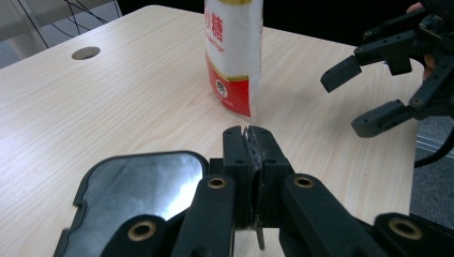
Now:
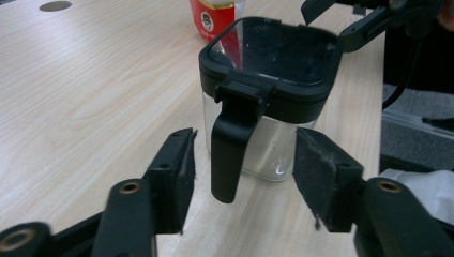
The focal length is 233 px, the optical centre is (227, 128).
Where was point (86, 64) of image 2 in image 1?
[104, 126]
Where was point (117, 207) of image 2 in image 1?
on the gripper
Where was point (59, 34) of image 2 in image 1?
[85, 88]
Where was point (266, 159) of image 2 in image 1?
out of view
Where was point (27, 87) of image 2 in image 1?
[49, 153]
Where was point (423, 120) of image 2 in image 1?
out of view
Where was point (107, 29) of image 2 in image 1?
[128, 82]
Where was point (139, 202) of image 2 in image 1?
on the gripper
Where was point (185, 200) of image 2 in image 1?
on the gripper
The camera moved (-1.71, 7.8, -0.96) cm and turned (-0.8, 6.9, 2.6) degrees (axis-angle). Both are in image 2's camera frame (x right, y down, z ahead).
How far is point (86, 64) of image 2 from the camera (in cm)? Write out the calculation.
Same point in image 1: (104, 126)
Lens distortion: small
Without the rotation = (104, 126) rotated by (0.8, -6.9, -2.6) degrees = (65, 129)
Shift in y = 129 − 64 = 65 px
Pixels from centre = 129 − 128 = 1 px
Depth = (focal length × move down − pixels from centre × move ahead) ÷ shift = (233 × 7.8 − 1 × (-0.96)) ÷ 65 = (1817.4 − (-0.96)) ÷ 65 = 1818.36 ÷ 65 = 28.0 cm
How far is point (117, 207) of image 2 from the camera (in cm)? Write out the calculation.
Same point in image 1: it moves with the camera, so can't triangulate
Depth ≈ 6.1 cm
